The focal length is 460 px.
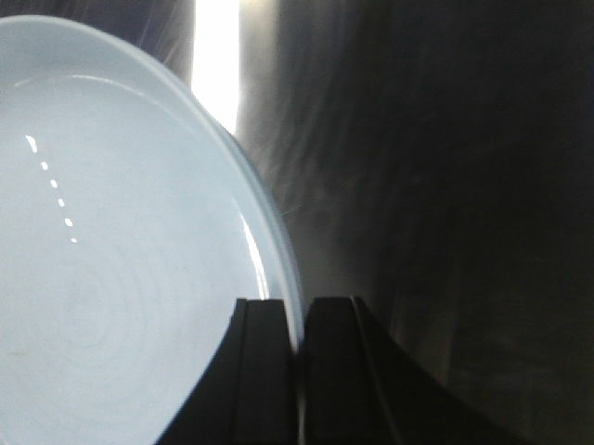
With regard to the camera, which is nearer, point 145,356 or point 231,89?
point 145,356

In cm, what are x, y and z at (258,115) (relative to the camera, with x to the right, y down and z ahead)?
(-2.1, -5.1, 25.2)

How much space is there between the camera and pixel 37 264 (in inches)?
6.61

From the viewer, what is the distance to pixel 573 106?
214 mm

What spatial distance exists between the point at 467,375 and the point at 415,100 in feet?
0.443

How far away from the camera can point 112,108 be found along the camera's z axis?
0.501 feet

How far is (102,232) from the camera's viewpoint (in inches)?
6.31

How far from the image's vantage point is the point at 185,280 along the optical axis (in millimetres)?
153

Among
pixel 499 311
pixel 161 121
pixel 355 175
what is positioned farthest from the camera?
pixel 355 175

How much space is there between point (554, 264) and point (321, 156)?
0.115m

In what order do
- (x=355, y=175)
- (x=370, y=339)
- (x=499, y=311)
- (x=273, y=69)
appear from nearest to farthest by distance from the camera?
1. (x=370, y=339)
2. (x=499, y=311)
3. (x=355, y=175)
4. (x=273, y=69)

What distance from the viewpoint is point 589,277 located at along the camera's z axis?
18.0cm

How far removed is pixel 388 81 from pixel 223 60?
9.5cm

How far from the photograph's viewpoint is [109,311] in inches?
6.37

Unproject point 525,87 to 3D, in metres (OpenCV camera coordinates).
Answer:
(0.111, -0.058, 0.224)

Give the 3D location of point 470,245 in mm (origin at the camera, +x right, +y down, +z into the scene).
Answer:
(77, 17, 206)

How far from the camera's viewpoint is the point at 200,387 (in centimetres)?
8.0

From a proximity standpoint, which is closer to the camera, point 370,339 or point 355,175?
point 370,339

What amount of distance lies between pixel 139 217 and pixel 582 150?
0.188 meters

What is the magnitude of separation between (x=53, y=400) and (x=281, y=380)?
4.97 inches

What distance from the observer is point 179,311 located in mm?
155

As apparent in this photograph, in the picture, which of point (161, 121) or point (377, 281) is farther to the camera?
point (377, 281)

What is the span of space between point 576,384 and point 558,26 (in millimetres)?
164
